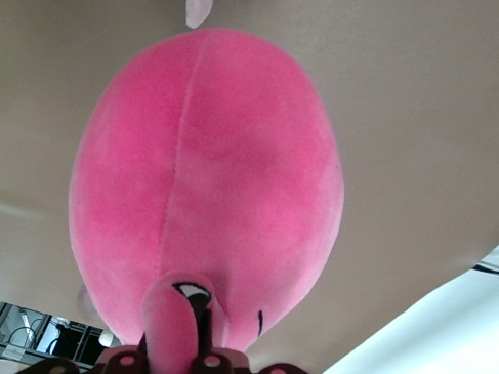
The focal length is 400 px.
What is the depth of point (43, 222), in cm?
88.8
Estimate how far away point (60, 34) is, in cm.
53.5
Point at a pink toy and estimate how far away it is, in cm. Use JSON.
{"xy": [208, 189], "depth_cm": 17.2}
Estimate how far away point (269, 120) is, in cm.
17.8
